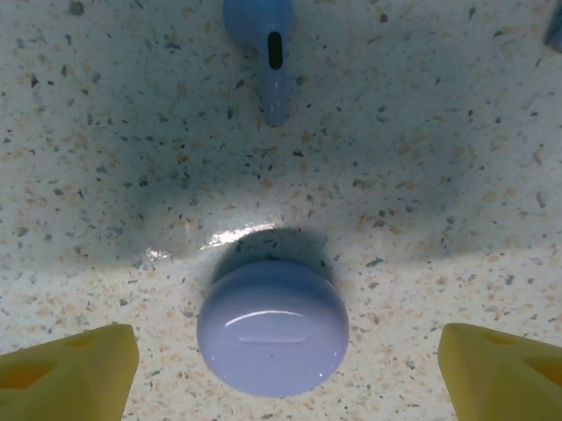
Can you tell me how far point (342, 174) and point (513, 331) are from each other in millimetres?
92

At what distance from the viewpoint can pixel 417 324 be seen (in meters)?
0.126

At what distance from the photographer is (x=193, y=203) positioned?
0.350 feet

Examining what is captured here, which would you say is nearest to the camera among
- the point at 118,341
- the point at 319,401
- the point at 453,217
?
the point at 118,341

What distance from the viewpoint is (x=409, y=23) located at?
8.6cm

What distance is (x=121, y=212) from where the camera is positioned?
10.8cm

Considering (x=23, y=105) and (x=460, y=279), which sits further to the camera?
(x=460, y=279)

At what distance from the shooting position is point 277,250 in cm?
11.3

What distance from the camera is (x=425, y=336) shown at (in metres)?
0.129

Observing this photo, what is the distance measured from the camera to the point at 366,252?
114 mm

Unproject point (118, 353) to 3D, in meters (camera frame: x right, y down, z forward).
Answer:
(-0.041, 0.035, 0.085)

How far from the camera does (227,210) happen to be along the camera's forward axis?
0.107 meters

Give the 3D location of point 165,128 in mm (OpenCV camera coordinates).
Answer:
(-33, -24, 97)

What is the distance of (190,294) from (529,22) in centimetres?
12.7

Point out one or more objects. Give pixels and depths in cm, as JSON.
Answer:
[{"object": "shut purple charging case", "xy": [272, 326], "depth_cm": 10.1}, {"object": "purple earbud", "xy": [266, 44], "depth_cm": 7.7}]

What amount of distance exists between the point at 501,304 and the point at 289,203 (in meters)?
0.086

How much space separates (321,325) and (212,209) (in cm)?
4.8

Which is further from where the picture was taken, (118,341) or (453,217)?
(453,217)
